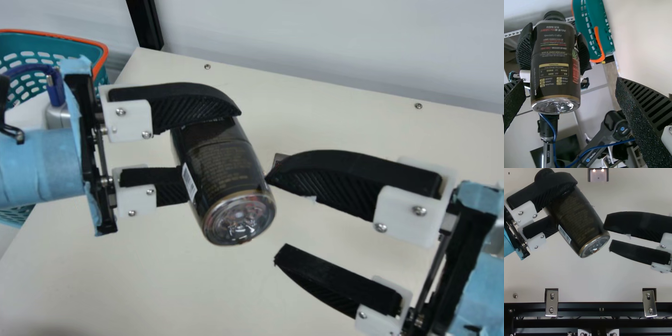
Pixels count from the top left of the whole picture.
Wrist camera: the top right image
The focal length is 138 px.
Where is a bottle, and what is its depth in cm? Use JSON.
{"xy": [556, 67], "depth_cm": 15.9}
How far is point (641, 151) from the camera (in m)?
0.081
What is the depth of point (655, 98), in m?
0.082
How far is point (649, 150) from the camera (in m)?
0.071
